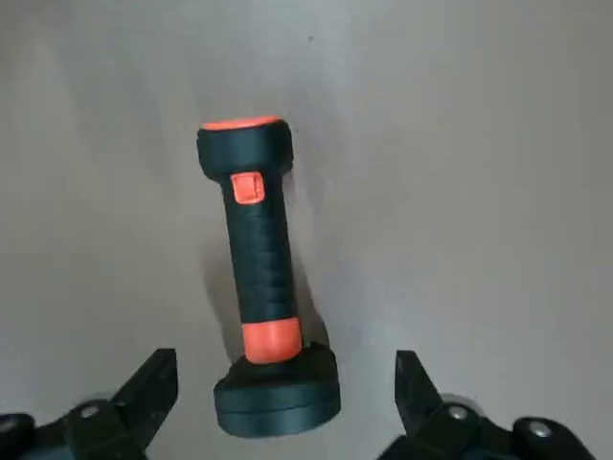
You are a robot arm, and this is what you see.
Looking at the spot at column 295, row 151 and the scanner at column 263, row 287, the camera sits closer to the scanner at column 263, row 287.
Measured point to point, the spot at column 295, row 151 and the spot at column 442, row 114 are 3.8 inches apart.
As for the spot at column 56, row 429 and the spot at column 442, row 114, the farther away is the spot at column 442, row 114.
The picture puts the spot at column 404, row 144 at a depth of 9.4 inches.
